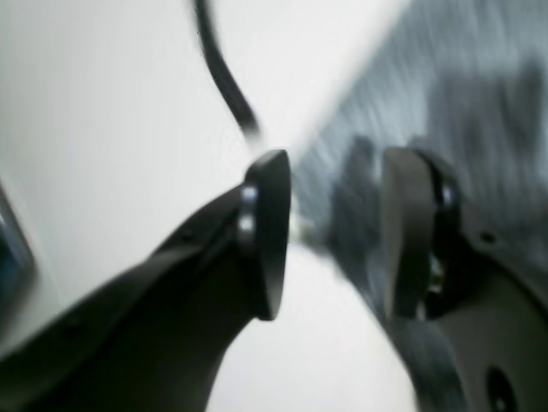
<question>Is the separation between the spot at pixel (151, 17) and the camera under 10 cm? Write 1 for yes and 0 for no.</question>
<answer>0</answer>
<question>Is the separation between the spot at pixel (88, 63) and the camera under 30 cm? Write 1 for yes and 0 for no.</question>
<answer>0</answer>
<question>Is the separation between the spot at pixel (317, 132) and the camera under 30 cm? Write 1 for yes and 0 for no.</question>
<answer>1</answer>
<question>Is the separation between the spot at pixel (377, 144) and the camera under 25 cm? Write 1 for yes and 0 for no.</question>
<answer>1</answer>
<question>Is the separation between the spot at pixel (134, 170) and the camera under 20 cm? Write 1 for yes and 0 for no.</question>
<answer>0</answer>
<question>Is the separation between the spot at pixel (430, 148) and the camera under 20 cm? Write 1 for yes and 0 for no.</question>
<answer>1</answer>
